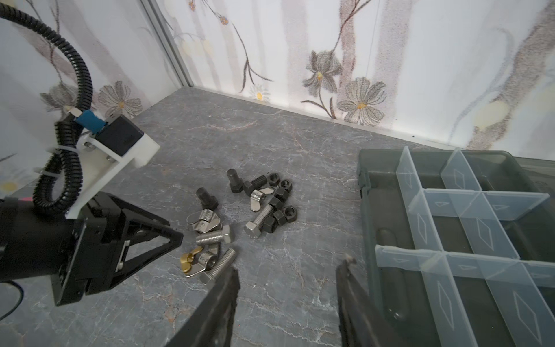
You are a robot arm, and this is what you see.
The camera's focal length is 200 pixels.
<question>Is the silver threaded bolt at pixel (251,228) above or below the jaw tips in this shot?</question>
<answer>above</answer>
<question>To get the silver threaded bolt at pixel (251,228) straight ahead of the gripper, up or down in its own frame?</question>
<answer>down</answer>
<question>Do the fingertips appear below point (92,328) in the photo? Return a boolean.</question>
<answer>false</answer>
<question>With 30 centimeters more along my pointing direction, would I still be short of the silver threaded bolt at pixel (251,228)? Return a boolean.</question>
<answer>false</answer>
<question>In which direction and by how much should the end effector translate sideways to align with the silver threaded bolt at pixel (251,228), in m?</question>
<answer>left by 0.043 meters</answer>
